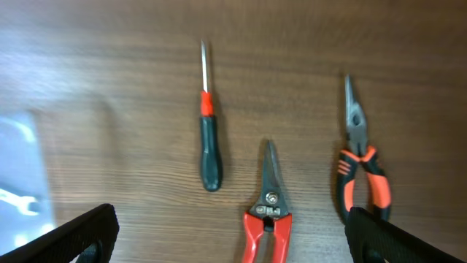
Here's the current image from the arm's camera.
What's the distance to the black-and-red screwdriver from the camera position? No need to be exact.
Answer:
Somewhere near 230 millimeters.
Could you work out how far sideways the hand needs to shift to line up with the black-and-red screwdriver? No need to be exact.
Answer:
Best guess: 19 millimeters left.
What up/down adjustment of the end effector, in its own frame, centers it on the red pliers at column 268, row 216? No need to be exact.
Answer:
Move 114 millimeters down.
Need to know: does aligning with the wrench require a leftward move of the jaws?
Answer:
yes
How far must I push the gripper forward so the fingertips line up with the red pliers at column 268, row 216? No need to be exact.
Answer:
Estimated 117 millimeters.
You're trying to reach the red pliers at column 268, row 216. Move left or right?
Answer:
That's right.
